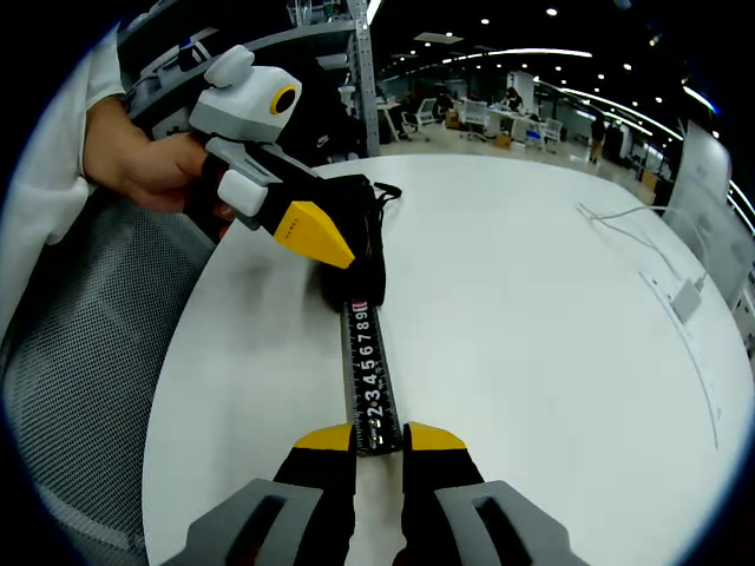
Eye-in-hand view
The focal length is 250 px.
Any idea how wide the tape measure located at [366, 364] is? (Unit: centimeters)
2.4cm
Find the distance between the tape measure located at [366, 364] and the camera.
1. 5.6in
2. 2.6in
1.
